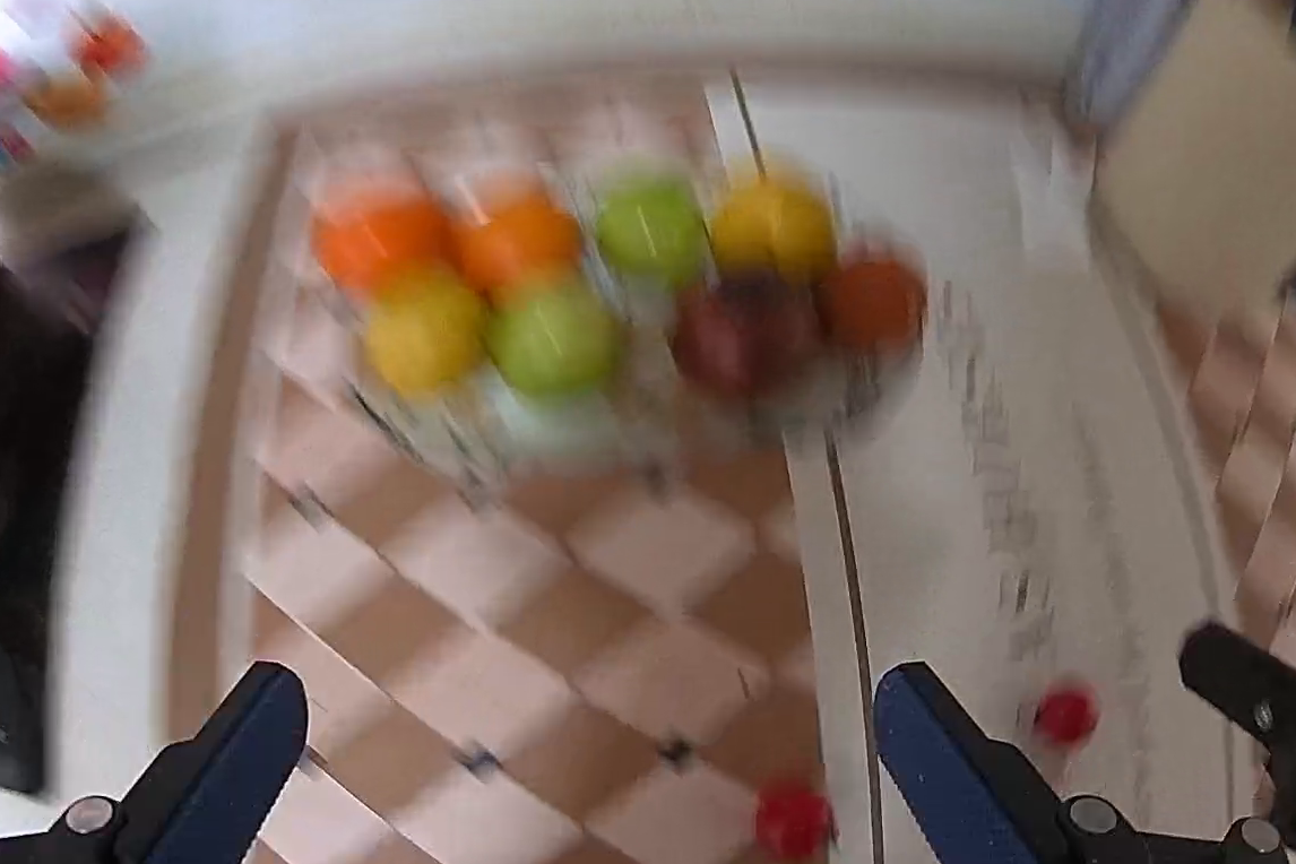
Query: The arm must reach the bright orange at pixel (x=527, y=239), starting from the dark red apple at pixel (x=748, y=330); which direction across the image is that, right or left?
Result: left
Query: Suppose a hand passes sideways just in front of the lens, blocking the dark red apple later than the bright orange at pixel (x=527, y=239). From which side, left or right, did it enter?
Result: left
